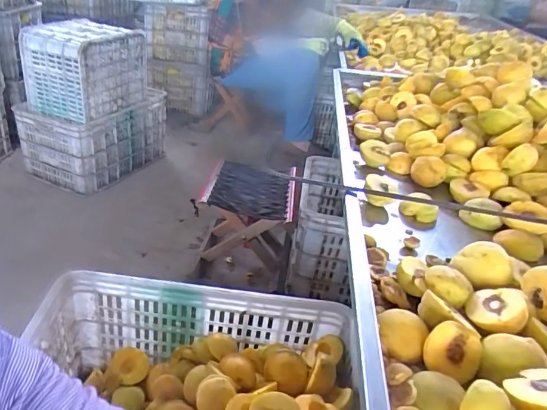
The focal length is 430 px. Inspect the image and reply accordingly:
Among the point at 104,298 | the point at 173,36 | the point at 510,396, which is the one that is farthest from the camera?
the point at 173,36

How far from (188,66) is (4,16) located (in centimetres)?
90.5

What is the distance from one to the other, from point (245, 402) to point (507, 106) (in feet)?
2.822

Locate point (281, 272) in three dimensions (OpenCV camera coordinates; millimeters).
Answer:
(13, 193, 1246)

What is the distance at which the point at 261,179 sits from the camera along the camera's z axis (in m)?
1.251

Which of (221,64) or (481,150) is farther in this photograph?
(221,64)

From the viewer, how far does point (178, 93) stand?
224.5 cm

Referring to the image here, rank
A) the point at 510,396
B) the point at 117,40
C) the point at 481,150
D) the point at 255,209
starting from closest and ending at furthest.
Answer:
1. the point at 510,396
2. the point at 481,150
3. the point at 255,209
4. the point at 117,40

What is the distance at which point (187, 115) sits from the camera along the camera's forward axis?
90.06 inches

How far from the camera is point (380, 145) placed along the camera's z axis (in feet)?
3.351

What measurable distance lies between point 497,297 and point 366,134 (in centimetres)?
64.1

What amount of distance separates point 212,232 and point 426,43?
1.541 m

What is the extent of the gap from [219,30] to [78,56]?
0.774 metres

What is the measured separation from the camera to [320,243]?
1.093m

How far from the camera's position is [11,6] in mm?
1550

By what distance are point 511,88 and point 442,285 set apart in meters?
0.655

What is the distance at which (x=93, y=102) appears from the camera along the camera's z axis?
4.541 feet

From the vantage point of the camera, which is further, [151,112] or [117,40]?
[151,112]

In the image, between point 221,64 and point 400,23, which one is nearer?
point 221,64

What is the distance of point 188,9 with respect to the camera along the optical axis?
2.053 m

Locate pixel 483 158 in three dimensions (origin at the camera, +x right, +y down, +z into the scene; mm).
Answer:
(417, -94, 986)

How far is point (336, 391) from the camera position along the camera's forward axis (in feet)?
2.229

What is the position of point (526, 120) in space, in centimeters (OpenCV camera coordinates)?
(48.8, -16.7, 97.4)
